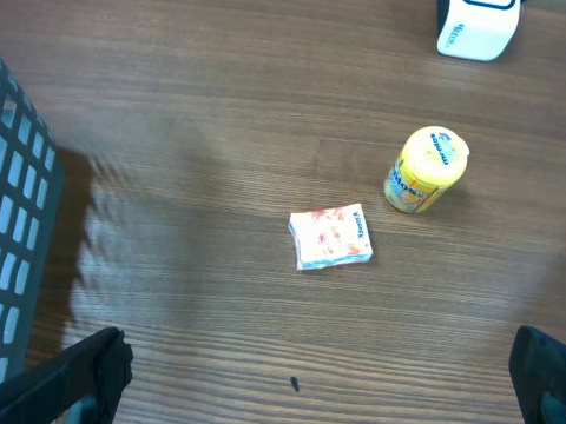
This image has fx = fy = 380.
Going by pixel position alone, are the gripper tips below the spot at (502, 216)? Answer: Yes.
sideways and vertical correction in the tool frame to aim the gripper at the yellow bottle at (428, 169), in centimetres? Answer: It's 9.5 cm to the right and 4.0 cm down in the gripper's frame.
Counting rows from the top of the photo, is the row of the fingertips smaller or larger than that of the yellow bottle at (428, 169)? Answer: The row number is larger for the fingertips.
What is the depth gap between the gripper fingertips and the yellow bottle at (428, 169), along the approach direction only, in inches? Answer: 9.7 in along the approach axis.
